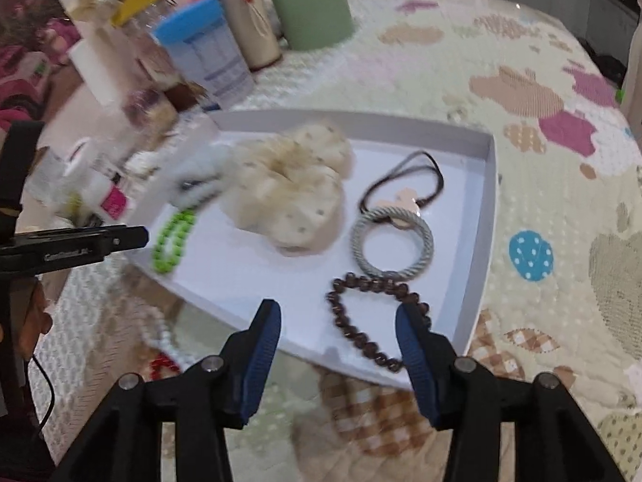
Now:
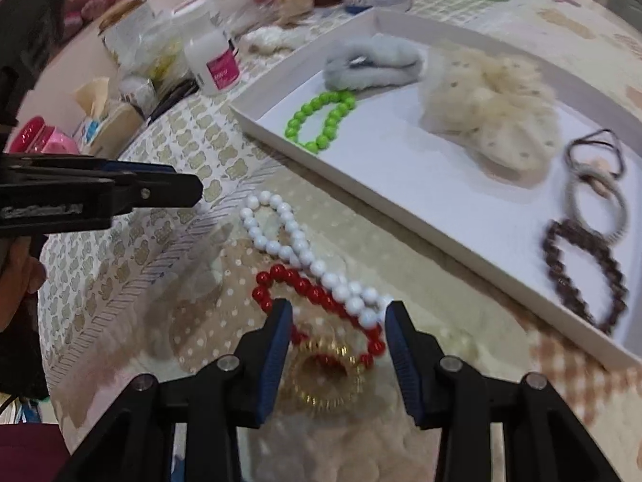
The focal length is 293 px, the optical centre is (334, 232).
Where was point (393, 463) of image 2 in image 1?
[252, 479]
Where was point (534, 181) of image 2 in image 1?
[326, 244]
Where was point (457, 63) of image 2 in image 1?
[250, 163]
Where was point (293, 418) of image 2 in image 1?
hidden
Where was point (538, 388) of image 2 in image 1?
on the gripper
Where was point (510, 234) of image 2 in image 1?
[302, 300]
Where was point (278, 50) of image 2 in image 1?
[152, 172]
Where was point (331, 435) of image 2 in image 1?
hidden
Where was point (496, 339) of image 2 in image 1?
[299, 386]
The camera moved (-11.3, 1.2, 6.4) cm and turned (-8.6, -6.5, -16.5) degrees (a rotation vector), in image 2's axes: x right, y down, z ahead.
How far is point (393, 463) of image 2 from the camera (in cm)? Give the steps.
Same point in image 1: (252, 479)
Lens distortion: too large to triangulate
Estimated depth ≈ 11.2 cm
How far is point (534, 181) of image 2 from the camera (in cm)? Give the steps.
Same point in image 1: (326, 244)
Lens distortion: too large to triangulate
Estimated depth ≈ 16.3 cm
